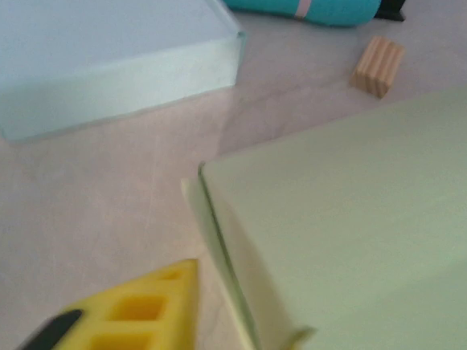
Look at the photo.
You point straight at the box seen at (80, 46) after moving 83 millimetres to the left and 52 millimetres up.
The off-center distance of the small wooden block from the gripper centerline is 112 millimetres to the right.
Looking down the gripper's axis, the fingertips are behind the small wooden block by 176 millimetres.
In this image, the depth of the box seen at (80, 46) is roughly 176 millimetres.
